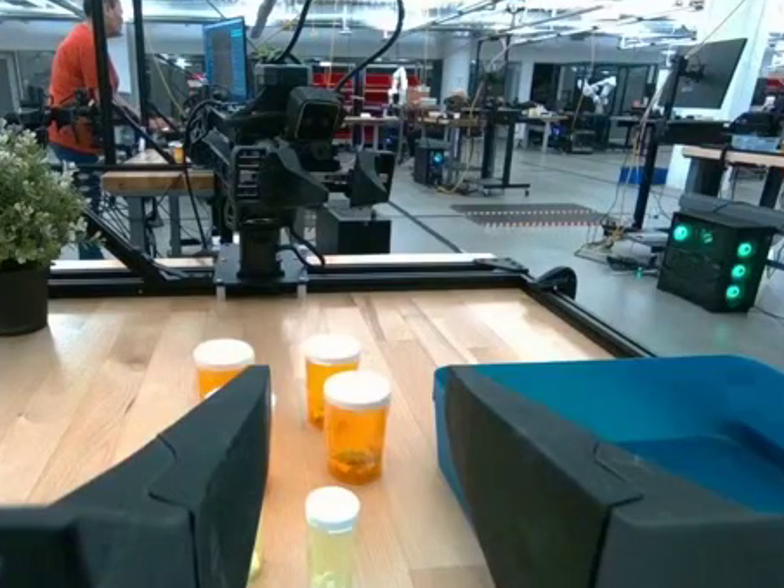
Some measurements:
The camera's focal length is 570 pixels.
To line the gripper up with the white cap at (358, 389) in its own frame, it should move 22 millimeters to the right and 131 millimeters down.
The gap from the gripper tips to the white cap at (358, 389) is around 273 millimeters.
